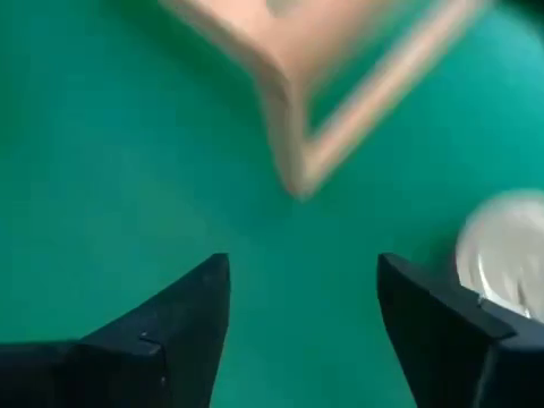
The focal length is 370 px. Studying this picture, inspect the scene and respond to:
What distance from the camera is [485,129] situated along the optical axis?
29.9 centimetres

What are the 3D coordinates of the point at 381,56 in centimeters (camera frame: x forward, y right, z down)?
(32.6, 9.7, -13.1)

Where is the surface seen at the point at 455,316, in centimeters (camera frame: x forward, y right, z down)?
(6.8, 3.4, 2.1)

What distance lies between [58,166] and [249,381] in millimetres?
242

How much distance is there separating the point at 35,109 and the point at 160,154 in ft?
0.432

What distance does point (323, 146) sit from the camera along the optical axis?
307 mm

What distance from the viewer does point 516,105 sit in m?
0.301

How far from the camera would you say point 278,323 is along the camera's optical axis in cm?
27.3

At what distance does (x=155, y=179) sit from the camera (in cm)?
31.2

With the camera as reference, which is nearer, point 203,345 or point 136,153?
point 203,345

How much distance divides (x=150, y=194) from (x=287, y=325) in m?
0.154

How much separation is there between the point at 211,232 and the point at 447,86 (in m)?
0.233

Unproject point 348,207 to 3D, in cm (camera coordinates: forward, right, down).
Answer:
(29.2, 6.1, 0.3)

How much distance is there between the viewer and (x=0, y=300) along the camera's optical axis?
0.965ft

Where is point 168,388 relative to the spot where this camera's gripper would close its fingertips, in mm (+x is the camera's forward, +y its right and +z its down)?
(-49, -28, 11)

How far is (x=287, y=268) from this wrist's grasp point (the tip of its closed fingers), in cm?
17.7

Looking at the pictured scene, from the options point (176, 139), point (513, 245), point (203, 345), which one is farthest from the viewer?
point (176, 139)

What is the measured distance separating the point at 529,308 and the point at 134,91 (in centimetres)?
36.1

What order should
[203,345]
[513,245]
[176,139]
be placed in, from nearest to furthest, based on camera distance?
[203,345]
[513,245]
[176,139]

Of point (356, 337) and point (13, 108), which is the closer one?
point (356, 337)

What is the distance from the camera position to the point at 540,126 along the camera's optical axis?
295 millimetres

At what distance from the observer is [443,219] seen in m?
0.283

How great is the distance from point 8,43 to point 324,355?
16.12 inches

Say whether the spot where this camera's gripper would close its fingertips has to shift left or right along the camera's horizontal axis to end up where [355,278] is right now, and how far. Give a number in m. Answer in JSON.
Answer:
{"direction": "right", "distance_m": 0.052}

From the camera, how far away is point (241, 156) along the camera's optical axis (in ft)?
1.022

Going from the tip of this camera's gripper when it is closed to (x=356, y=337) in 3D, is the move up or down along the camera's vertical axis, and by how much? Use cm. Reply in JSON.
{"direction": "down", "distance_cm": 7.7}
